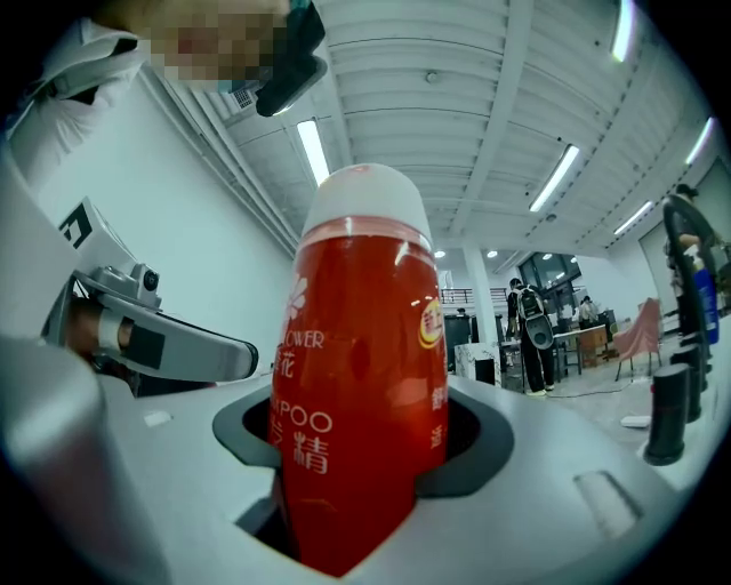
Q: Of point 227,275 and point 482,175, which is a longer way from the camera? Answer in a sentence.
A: That's point 227,275.
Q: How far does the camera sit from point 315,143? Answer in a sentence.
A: It's 1.4 m away.
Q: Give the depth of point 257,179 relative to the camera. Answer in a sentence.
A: It's 1.8 m away.
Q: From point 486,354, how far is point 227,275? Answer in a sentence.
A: The distance is about 3.5 m.
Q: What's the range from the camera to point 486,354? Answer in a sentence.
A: It's 1.8 m away.
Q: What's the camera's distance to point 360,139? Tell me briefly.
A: Maybe 1.6 m.
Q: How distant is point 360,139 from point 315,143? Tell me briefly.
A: Around 0.6 m.
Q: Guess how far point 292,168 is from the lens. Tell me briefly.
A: Around 1.9 m.
